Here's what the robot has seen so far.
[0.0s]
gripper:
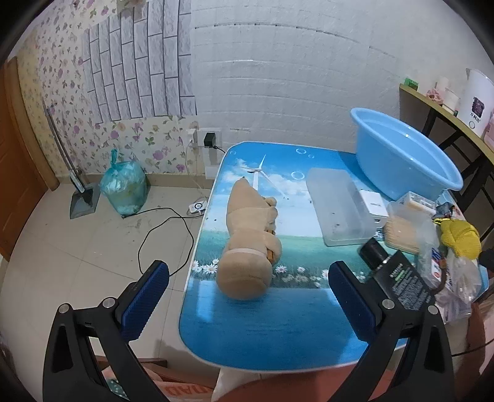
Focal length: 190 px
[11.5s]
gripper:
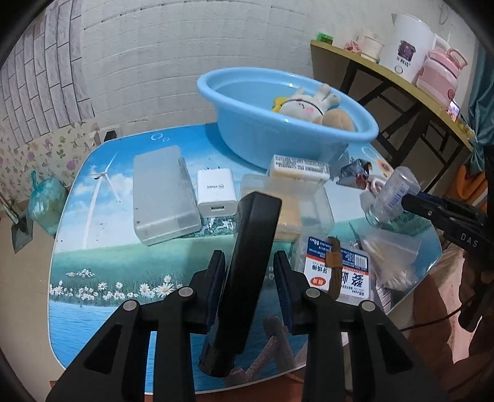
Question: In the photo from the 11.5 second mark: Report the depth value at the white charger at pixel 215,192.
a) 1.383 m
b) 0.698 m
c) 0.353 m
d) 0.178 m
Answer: d

